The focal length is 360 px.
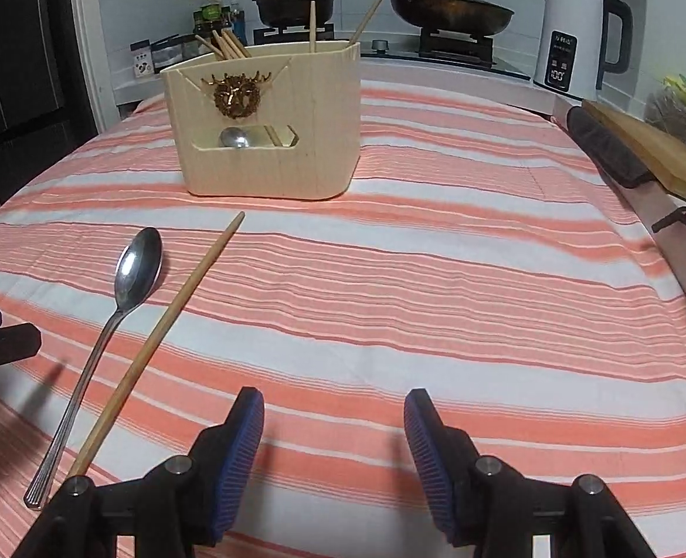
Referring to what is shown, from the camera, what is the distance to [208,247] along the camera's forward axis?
0.826ft

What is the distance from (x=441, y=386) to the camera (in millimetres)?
167

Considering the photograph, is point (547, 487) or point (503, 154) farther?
point (503, 154)

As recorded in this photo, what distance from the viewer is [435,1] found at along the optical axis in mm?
605

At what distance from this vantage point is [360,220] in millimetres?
271

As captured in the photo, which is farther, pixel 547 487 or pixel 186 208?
pixel 186 208

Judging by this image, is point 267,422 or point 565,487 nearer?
point 565,487

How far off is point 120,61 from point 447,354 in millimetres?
1037

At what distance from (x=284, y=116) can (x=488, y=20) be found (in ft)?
2.38

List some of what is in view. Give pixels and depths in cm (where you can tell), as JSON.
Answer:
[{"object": "chopstick", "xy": [163, 327], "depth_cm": 19.0}, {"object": "wooden board", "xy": [673, 152]}, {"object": "white kettle", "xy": [573, 35], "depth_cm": 44.2}, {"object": "pan", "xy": [450, 12], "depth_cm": 62.0}, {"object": "holder", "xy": [268, 123], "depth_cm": 25.7}, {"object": "spoon", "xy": [136, 270], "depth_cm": 21.2}]

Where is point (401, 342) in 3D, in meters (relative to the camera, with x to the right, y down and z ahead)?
(0.031, 0.033, 0.188)

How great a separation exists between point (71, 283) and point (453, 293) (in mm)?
282

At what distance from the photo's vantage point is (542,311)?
19.9 centimetres

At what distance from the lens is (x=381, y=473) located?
135 millimetres

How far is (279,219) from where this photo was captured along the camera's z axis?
0.886 feet

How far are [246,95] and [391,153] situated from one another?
0.581 ft

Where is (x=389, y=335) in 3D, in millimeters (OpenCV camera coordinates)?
(25, 30, 191)

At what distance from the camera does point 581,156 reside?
0.39m
